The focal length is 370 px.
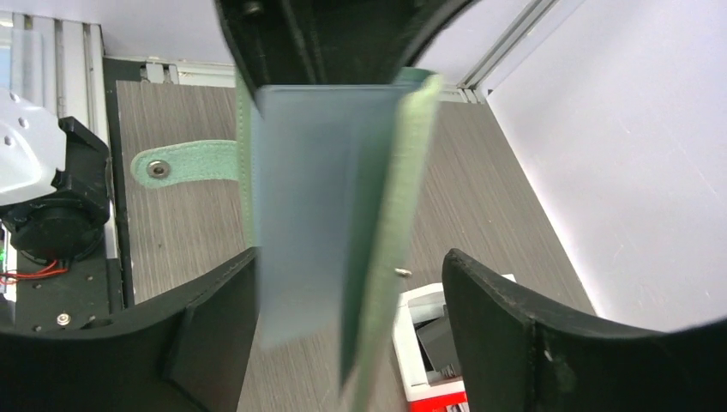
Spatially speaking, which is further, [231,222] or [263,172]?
[231,222]

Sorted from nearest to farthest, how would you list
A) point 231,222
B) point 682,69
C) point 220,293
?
1. point 220,293
2. point 231,222
3. point 682,69

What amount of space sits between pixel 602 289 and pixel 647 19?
457mm

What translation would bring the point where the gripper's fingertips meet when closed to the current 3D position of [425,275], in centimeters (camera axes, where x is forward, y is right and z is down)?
(39.5, 10.1, 7.8)

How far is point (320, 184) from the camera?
12.1 centimetres

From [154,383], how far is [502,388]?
0.076m

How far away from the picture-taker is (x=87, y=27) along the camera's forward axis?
1.649 feet

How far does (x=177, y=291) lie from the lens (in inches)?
3.83

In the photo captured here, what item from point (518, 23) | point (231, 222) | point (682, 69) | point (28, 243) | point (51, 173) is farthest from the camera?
point (518, 23)

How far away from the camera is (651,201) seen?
598 mm

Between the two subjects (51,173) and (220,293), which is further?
(51,173)

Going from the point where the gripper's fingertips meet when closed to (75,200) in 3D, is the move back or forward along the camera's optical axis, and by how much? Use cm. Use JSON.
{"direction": "forward", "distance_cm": 12.9}

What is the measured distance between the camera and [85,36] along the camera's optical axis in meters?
0.496

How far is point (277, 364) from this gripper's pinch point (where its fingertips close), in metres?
0.312

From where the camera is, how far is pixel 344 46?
0.119m

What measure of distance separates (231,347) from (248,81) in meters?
0.085

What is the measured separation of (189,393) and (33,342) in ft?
0.156

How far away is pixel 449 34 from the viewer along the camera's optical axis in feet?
2.373

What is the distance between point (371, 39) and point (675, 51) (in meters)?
0.674

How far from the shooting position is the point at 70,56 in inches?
18.56

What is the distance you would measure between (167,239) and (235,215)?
8.2 centimetres

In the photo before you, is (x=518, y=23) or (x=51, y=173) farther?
(x=518, y=23)

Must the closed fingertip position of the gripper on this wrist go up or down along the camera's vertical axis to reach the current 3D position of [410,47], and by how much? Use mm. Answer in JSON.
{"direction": "up", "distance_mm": 69}

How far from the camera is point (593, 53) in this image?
65.1cm

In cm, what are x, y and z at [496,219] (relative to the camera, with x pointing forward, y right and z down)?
(66.4, 24.7, 1.5)

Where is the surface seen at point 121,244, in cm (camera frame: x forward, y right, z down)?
(40.1, -25.9, 3.7)

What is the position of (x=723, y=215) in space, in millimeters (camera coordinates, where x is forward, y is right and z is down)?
(526, 522, 7)
